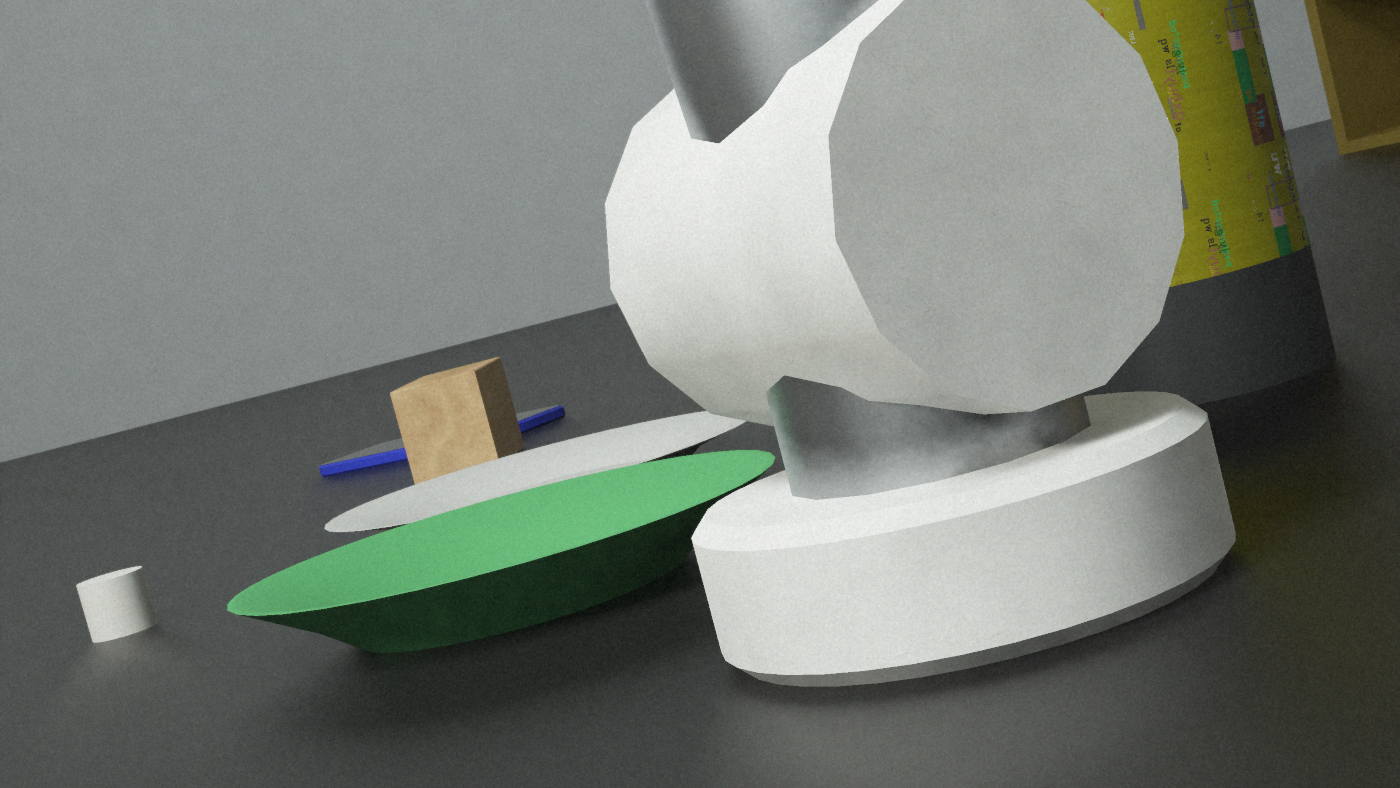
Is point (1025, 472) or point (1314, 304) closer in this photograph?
point (1025, 472)

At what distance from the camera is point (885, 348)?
0.386 metres

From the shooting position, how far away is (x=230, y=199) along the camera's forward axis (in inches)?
135.27

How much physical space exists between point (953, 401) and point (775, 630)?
6.1 centimetres

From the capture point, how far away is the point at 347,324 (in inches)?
135.65

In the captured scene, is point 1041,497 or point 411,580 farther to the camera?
point 411,580

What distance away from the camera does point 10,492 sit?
2251 mm

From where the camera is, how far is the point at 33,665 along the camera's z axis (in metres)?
0.757

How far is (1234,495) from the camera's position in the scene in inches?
19.46

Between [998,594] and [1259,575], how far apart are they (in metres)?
0.060

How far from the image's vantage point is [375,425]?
67.55 inches

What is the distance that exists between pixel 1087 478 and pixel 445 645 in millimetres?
240

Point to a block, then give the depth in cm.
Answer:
(457, 419), 104.1 cm

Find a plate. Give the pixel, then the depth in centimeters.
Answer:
[501, 545], 67.9 centimeters

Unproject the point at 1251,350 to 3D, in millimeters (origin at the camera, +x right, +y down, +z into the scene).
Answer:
(181, -14, 649)

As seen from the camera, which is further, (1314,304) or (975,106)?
(1314,304)

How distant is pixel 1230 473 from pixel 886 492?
14.9 cm

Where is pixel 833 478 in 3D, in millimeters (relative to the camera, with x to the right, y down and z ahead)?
(29, 18, 424)

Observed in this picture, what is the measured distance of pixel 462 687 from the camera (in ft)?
1.660
